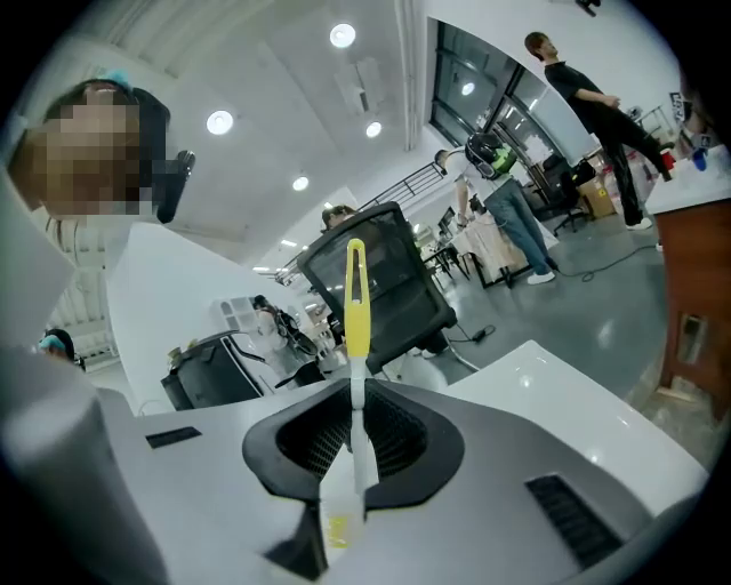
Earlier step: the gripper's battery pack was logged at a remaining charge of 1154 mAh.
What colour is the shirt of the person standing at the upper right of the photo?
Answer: The shirt is black.
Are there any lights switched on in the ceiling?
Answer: Yes, there are.
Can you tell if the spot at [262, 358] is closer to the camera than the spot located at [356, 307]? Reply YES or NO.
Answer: NO
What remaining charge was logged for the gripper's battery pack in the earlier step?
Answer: The remaining charge was logged as 1154 mAh.
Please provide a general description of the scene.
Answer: The photo shows a wide, fisheye view of a bright indoor workspace with white walls, ceiling lights and a grey floor. Several people are present among desks and chairs, and one person's face at the upper left is pixelated. An upright item with a looped end is in the centre foreground.
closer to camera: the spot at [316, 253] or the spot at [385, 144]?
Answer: The spot at [316, 253], by the look of it.
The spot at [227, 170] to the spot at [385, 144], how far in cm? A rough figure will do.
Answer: ~507 cm
